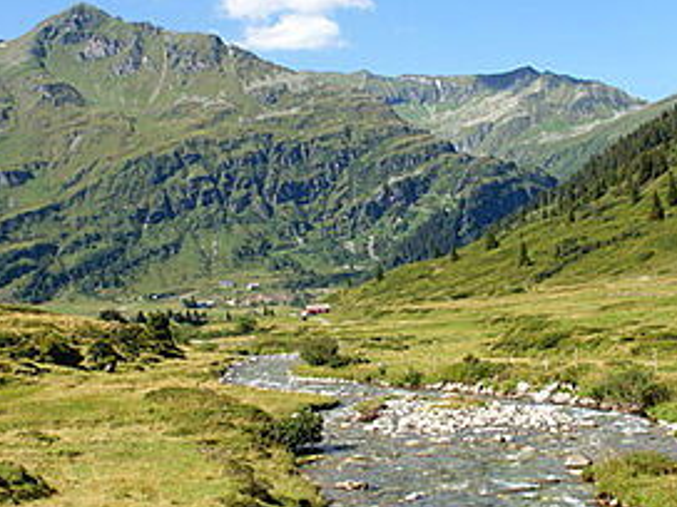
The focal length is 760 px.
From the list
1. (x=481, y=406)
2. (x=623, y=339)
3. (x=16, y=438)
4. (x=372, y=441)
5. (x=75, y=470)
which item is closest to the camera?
(x=75, y=470)

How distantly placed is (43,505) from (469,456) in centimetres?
2305

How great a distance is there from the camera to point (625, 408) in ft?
174

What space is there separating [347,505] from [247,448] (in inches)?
422

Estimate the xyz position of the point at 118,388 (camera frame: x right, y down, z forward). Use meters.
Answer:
(-18.73, 11.47, 66.89)

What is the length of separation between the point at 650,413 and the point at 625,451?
11634 millimetres

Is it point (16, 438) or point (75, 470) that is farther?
point (16, 438)

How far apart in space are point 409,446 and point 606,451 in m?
11.4

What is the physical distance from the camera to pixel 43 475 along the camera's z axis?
104 ft

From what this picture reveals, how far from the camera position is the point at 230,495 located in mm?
29604

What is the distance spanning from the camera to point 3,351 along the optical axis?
76783mm

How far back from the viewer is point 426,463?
134 feet

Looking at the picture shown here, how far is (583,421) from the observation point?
49754mm

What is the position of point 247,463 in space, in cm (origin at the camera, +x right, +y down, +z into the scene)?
(-438, 1025, 3840)

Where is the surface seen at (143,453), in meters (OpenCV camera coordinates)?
(-9.43, 9.66, 38.22)

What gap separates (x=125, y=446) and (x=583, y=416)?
29.9m

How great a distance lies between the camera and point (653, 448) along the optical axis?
3954cm

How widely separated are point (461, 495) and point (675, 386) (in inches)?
1001

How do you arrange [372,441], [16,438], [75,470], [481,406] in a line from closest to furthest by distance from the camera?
[75,470] < [16,438] < [372,441] < [481,406]

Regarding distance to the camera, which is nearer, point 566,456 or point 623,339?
point 566,456

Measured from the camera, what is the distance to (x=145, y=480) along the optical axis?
3164 cm

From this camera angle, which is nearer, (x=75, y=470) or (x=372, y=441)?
(x=75, y=470)

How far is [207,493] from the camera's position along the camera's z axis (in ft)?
99.0
